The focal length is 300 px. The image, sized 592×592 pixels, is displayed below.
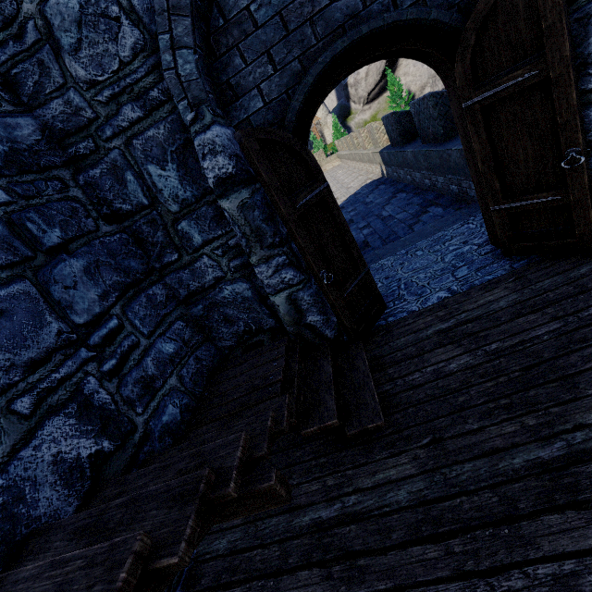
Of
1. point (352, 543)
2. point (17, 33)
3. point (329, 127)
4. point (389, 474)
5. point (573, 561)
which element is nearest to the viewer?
point (573, 561)

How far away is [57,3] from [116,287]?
2.43 m

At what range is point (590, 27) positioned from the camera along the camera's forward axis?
2248mm

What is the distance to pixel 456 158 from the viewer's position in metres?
5.33

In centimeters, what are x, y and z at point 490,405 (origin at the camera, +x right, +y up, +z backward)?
(146, -82, -222)

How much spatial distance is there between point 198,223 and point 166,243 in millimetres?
451

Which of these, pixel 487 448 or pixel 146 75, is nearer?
pixel 487 448

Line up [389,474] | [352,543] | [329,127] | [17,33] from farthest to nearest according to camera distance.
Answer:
[329,127] → [17,33] → [389,474] → [352,543]

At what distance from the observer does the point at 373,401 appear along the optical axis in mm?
2643

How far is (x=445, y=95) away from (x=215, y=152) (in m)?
5.48

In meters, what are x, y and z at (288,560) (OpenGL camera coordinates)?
(-0.05, -1.82, -2.04)

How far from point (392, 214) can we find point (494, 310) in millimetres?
4977

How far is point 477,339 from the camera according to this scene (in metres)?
2.79

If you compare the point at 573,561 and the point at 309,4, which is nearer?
the point at 573,561

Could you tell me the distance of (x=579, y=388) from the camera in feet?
6.63

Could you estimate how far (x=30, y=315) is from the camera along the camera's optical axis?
2086 millimetres

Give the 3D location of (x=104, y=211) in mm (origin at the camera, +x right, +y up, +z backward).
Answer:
(-1988, 877, -3066)

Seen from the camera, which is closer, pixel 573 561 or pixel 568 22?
pixel 573 561

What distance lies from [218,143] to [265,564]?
3.39m

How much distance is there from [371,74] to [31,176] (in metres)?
66.3

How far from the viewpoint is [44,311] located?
2191mm

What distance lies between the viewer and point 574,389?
2.03 m

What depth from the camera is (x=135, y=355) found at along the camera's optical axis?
275 cm
